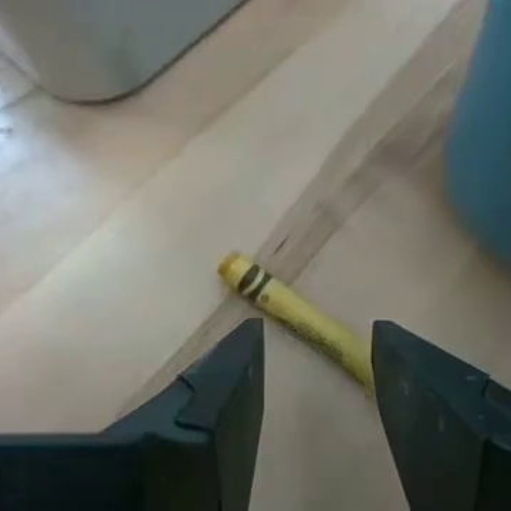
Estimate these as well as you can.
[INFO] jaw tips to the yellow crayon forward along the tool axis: 1.2 cm
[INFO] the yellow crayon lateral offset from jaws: 0.5 cm to the right
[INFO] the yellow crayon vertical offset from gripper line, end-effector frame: 0.7 cm down
